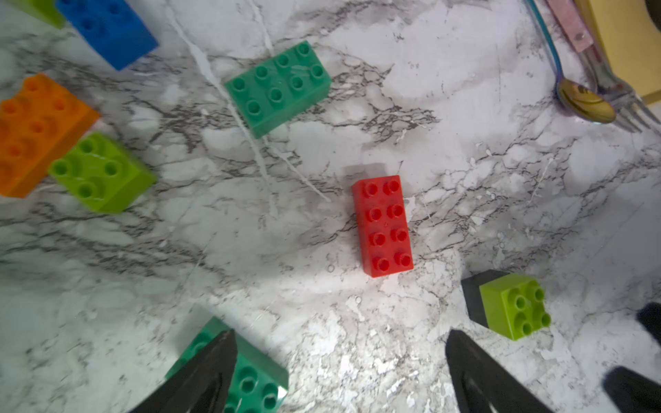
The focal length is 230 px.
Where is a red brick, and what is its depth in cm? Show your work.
Position in the image: (382, 225)
Endpoints: (375, 178), (389, 274)
Apparent size = √((389 - 375)² + (274 - 178)²) = 97 px
Physical size ≈ 6.2 cm
Distance = focal length · physical size / apparent size = 230 · 6.2 / 97 = 14.7 cm
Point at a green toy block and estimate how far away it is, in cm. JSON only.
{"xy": [501, 303], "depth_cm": 15.3}
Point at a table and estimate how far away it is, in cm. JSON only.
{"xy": [501, 178], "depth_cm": 20.0}
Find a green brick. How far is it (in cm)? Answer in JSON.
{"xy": [257, 383], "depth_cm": 13.2}
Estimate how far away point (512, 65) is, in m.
0.210
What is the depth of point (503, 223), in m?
0.198
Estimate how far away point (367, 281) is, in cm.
17.2
